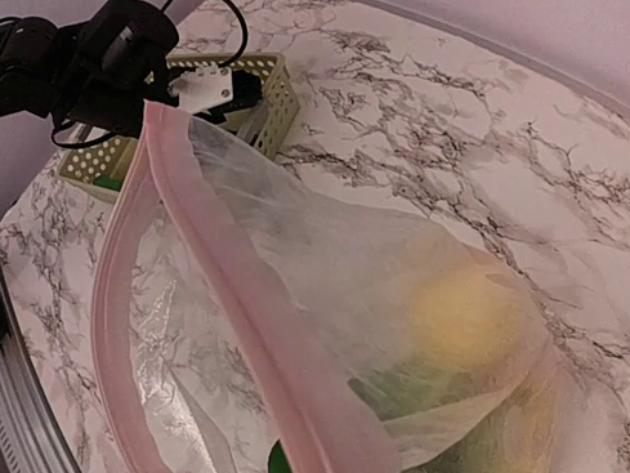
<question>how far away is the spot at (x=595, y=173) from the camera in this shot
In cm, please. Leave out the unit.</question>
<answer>37.1</answer>
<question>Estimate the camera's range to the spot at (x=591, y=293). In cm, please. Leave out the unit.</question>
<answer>33.1</answer>
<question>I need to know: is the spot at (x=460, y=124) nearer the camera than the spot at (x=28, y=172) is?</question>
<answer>yes</answer>
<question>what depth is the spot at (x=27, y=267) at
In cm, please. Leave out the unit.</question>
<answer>61.5</answer>
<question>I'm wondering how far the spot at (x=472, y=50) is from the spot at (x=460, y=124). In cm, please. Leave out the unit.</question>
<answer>11.6</answer>
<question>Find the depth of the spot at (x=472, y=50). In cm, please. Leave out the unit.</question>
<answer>48.3</answer>
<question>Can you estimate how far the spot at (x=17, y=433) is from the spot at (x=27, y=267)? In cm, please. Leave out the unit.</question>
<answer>26.4</answer>
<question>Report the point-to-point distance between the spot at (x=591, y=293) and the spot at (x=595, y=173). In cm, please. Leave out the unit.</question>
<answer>12.3</answer>
